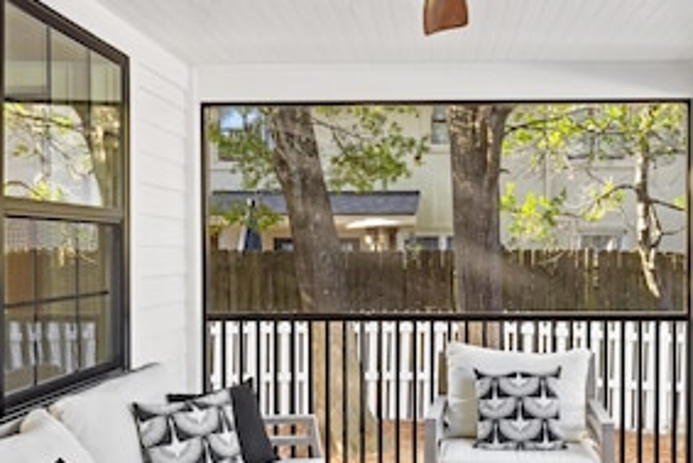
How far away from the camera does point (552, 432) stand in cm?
361

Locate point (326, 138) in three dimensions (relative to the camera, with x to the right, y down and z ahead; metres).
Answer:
(-0.11, -0.71, 5.73)

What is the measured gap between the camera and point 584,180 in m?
5.58

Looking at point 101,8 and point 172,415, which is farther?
point 101,8

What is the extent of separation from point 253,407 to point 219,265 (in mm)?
1795

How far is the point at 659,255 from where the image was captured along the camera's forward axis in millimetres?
4734

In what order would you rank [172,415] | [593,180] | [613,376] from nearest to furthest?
1. [172,415]
2. [613,376]
3. [593,180]

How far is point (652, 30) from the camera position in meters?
3.79

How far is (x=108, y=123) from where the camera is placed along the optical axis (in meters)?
3.87

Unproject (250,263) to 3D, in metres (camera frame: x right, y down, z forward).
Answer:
(-0.61, 0.22, 5.14)

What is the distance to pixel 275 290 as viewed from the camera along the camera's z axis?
5108mm

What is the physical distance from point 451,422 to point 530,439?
474 mm

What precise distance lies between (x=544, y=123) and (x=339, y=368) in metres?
2.44

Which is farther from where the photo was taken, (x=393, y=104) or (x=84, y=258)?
(x=393, y=104)

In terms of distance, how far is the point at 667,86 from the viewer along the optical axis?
4.41m

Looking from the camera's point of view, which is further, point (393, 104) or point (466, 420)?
point (393, 104)

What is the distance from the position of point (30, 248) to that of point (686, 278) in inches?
147

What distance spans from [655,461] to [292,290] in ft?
8.69

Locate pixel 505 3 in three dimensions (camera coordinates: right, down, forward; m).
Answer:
(0.78, -1.09, 3.47)

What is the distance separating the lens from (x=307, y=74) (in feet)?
15.7

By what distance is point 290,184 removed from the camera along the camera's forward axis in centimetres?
567

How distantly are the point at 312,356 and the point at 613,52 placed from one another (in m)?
2.72

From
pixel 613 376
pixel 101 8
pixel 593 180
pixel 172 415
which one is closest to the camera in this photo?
pixel 172 415
